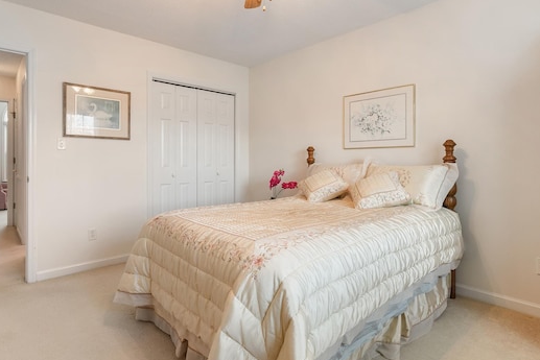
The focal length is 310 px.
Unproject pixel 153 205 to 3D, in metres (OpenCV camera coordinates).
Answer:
(-1.37, 0.30, 3.49)

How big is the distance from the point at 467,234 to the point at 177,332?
232 cm

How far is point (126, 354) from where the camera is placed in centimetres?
166

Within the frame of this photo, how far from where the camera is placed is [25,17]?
8.49 feet

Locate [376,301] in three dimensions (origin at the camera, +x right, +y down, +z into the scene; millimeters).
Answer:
(496, 570, 1458)

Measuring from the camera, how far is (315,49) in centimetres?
354

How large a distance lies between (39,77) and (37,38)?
13.8 inches

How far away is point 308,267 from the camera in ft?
3.87

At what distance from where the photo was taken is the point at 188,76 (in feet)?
12.2

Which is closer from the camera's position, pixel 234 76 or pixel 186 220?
pixel 186 220

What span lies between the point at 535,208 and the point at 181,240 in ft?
8.02

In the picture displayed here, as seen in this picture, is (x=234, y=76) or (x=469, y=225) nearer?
(x=469, y=225)

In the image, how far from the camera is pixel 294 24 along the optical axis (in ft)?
9.92

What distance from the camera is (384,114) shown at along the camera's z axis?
9.81 ft

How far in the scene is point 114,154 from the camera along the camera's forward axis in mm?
3165

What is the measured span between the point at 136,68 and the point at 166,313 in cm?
267

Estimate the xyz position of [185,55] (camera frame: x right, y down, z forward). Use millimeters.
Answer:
(-1040, -1514, 3682)

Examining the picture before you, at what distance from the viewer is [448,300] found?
249 cm

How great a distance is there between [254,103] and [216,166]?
1049 millimetres

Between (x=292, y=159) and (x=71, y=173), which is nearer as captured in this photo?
(x=71, y=173)

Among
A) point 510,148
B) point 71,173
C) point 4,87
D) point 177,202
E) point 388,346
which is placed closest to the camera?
point 388,346

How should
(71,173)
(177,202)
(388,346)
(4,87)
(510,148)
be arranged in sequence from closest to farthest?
(388,346) < (510,148) < (71,173) < (177,202) < (4,87)

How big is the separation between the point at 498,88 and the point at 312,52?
6.16 ft
